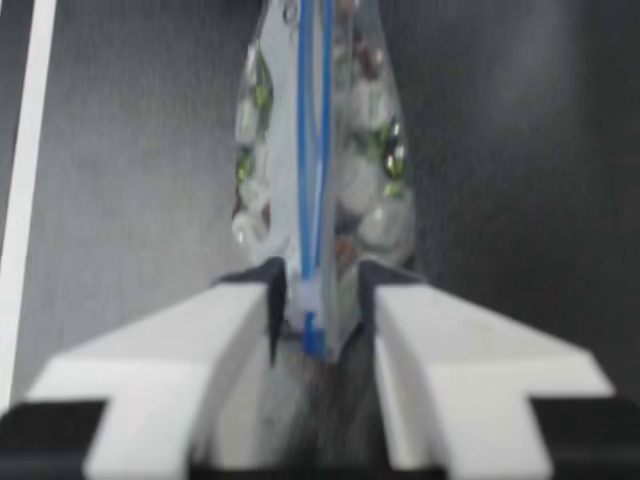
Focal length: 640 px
How far is pixel x=626, y=254 from me, looking through this camera? Answer: 11.9 inches.
how far away is pixel x=494, y=199 from the camera in this shot Answer: 12.0 inches.
Please estimate how far pixel x=494, y=199 lies from pixel x=525, y=30. Answer: 3.7 inches.
how far away is pixel x=626, y=254 from pixel x=607, y=182 Answer: 1.4 inches.
What's the depth of pixel x=16, y=255 in this frame? Answer: 11.2 inches.
